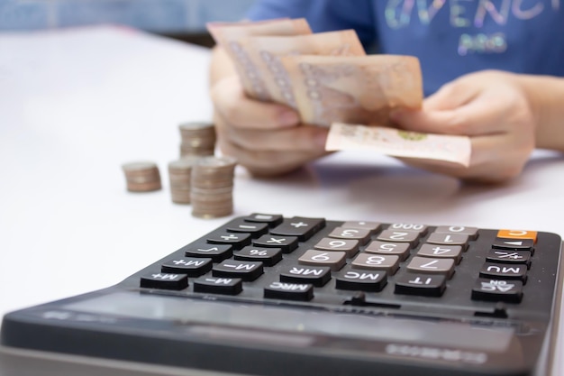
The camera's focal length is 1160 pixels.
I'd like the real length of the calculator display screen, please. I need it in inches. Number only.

4.9

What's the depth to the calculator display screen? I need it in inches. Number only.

12.8

